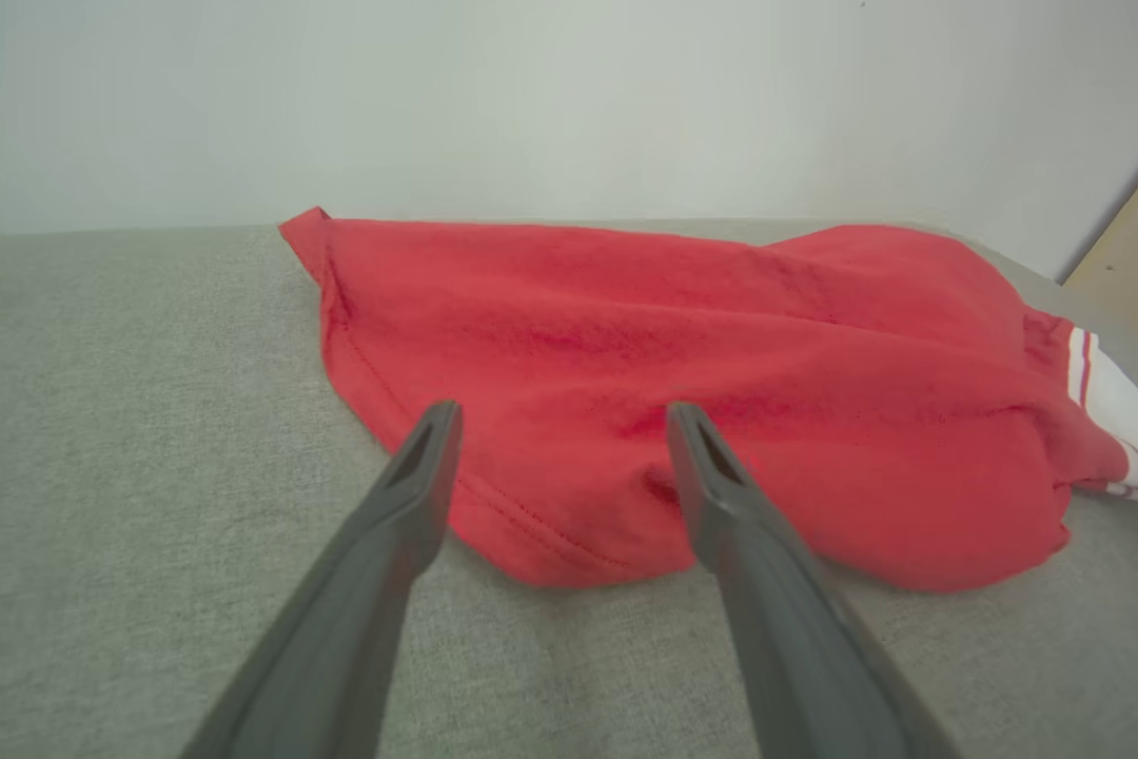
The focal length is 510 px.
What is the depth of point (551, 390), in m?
0.198
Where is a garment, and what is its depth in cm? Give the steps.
Location: (875, 370)
Opposite edges: (341, 394), (1088, 417)
Apparent size = √((1088 - 341)² + (417 - 394)²) = 747 px
Real size ≈ 31.2 cm
Distance from the camera = focal length × real size / apparent size = 510 × 31.2 / 747 = 21.3 cm
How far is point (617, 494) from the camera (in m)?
0.155
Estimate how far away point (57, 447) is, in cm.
16.4
